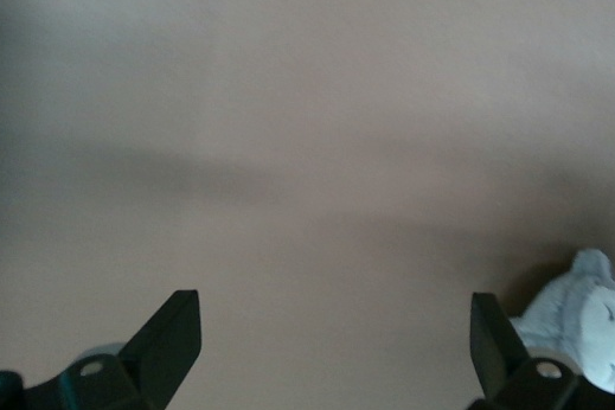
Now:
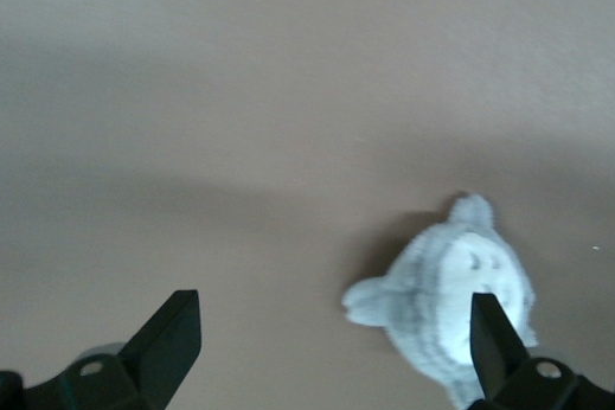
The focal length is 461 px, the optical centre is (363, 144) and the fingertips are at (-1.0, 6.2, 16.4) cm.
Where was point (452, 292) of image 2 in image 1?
[594, 340]
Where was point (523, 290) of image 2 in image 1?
out of view
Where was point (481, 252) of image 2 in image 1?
[613, 304]
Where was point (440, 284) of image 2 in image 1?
[582, 334]
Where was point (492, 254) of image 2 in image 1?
out of view
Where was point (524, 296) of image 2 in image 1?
out of view
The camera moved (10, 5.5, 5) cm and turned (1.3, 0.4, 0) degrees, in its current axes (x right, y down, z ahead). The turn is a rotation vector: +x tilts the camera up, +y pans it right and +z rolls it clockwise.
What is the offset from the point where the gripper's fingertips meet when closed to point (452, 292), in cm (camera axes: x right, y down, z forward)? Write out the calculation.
In image 1: (594, 340)
Lens distortion: small
Without the rotation = (594, 340) rotated by (-1.3, -0.4, 0) degrees = (592, 352)
Parallax in x = 592 − 452 = 140 px
Pixels from centre = 592 − 363 = 229 px
Depth = (focal length × move right − pixels from centre × move ahead) / parallax = (461 × 10 − 229 × 5) / 140 = (4610 − 1145) / 140 = 3465 / 140 = 24.8 cm
Right of the camera = (x − centre x) × depth / focal length = (452 − 363) × 24.8 / 461 = 4.8 cm
Down from the camera = (y − centre y) × depth / focal length = (292 − 144) × 24.8 / 461 = 8.0 cm
Offset = (right, down, depth) − fingertips = (4.8, 8.0, 24.8) − (-1.0, 6.2, 16.4) = (5.8, 1.8, 8.4) cm
Between the fingers? no
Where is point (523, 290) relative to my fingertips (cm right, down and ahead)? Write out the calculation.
In image 1: out of view, so can't triangulate
Depth ≈ 24.9 cm
Right of the camera = (x − centre x) × depth / focal length = (523 − 363) × 24.9 / 461 = 8.6 cm
Down from the camera = (y − centre y) × depth / focal length = (290 − 144) × 24.9 / 461 = 7.9 cm
Offset = (right, down, depth) − fingertips = (8.6, 7.9, 24.9) − (-1.0, 6.2, 16.4) = (9.6, 1.7, 8.5) cm
Between the fingers? no
